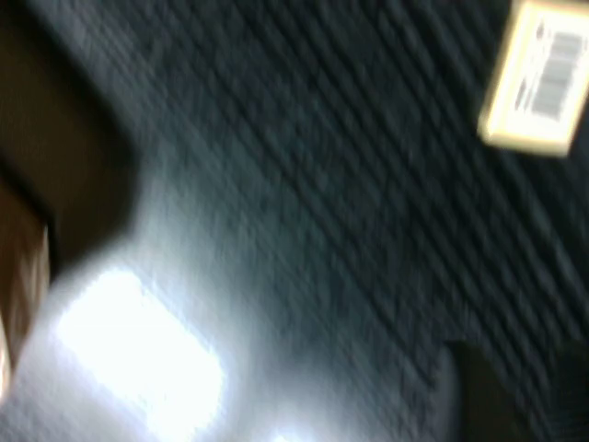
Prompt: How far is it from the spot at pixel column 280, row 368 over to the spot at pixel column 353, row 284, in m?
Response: Somewhere around 0.044 m.

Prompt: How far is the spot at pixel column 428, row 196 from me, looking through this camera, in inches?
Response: I'd estimate 6.8 in.

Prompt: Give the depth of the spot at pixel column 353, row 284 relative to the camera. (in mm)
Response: It's 187 mm away.

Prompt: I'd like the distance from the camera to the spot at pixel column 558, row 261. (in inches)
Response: Roughly 7.0 in.

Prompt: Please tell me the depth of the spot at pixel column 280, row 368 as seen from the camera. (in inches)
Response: 8.0 in or so.

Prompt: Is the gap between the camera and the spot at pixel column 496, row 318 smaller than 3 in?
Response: no

